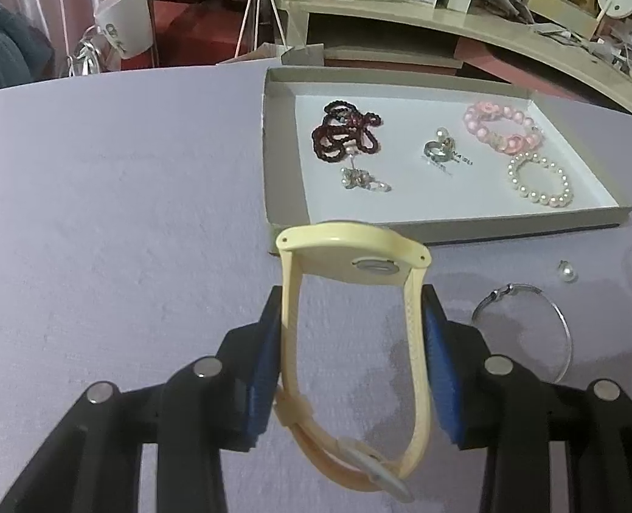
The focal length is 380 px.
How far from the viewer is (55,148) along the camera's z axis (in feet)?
0.865

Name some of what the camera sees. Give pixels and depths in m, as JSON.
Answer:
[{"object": "grey tray", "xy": [283, 149], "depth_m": 0.271}, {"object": "cream-yellow watch", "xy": [350, 259], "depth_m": 0.114}]

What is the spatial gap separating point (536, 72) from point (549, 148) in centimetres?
46.0

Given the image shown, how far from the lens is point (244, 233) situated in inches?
8.90

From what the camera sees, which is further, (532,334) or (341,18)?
(341,18)

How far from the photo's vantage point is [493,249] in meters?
0.230

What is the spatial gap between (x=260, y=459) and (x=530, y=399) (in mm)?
125

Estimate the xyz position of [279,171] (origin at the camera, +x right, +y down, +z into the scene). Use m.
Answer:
(-0.026, -0.059, 0.255)

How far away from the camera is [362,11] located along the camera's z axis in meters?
0.563

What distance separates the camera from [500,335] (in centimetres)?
19.2

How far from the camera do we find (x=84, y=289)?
192mm

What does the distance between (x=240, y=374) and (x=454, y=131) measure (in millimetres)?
302

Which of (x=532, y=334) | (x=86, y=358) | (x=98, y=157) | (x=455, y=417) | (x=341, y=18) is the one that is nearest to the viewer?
(x=455, y=417)

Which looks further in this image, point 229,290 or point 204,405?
point 229,290

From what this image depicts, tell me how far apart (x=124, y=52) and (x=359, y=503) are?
2.145ft

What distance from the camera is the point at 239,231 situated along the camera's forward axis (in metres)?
0.226

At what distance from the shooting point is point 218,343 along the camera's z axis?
18.2 centimetres

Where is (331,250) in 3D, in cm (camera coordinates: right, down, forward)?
(0.5, -0.2, 11.2)
